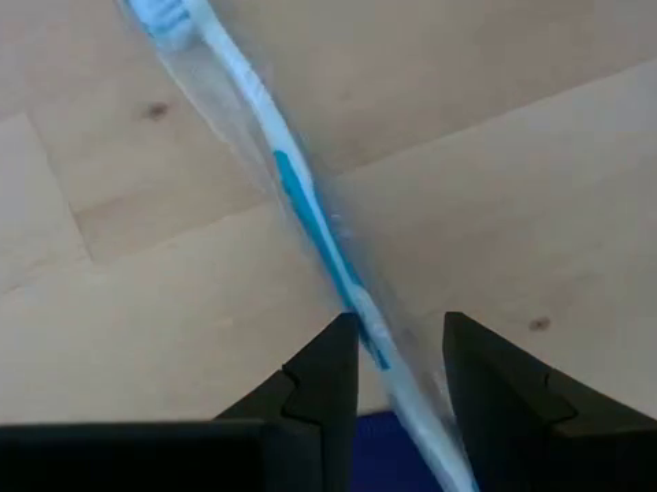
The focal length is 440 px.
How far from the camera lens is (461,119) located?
101 mm

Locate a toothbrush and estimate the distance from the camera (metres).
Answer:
(285, 178), 0.106 metres

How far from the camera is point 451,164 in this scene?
10.3 cm

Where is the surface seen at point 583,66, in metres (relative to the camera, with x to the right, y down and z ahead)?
(0.058, -0.041, 0.096)

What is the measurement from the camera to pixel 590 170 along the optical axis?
0.325 feet

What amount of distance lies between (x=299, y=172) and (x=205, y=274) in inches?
1.42

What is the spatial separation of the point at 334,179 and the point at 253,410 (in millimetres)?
61

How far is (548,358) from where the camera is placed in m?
0.108

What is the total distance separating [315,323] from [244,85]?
61 millimetres

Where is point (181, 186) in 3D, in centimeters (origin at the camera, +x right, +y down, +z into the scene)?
(-3.7, -1.5, 11.3)

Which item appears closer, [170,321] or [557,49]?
[557,49]

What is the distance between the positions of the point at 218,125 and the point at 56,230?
0.052 metres

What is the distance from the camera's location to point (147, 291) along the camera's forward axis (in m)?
0.120

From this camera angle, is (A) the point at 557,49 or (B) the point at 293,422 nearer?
(B) the point at 293,422

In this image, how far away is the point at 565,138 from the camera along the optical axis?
9.9 centimetres

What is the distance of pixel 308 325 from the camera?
115 millimetres

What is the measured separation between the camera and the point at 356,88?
0.103m

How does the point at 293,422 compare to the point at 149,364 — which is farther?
the point at 149,364
